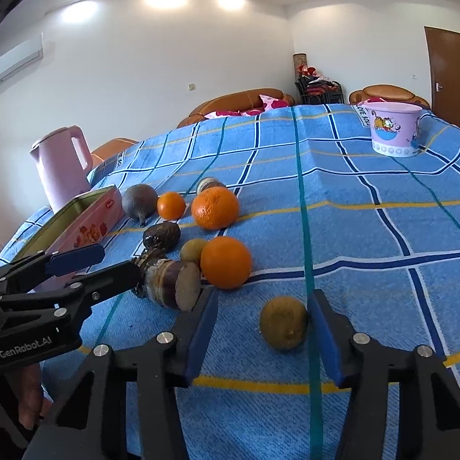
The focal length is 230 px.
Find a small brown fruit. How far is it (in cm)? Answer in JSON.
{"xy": [283, 323], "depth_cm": 10.4}
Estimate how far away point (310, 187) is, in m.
0.237
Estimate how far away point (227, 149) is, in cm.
42.3
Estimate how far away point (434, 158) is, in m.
0.255
